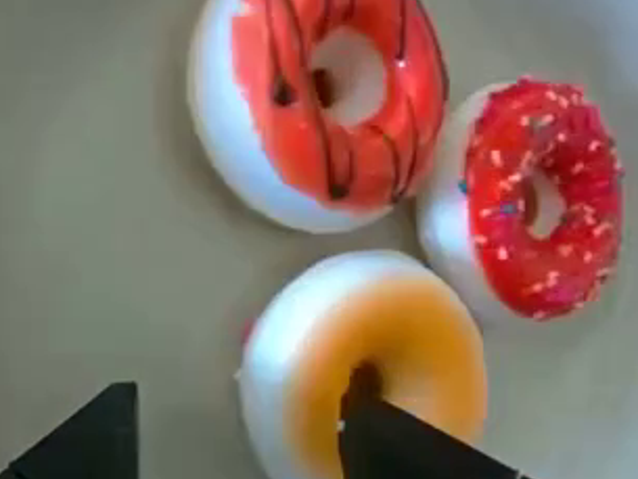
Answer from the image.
1. Can you tell how far the surface at [452, 247] is from the camera, in centimetres?
14.1 centimeters
2. Can you tell if the orange-iced donut at [431, 314] is more than 26 centimeters away from the camera? Reply YES or NO.
NO
3. Tell me the distance between the surface at [521, 398] and the orange-iced donut at [431, 314]. In centimetres, please.
5.5 centimeters
4. how far is the surface at [423, 438] from the surface at [218, 193] in real life
In centimetres, please.
6.0 centimeters
5. Depth of the surface at [78, 199] from the viewer, in centimetres?
11.1 centimeters
6. Let me know the depth of the surface at [195, 408]. In centimetres, please.
12.3 centimeters
7. Give the 3D distance separating the surface at [329, 189] and the surface at [78, 199]. In centimetres, please.
4.2 centimeters
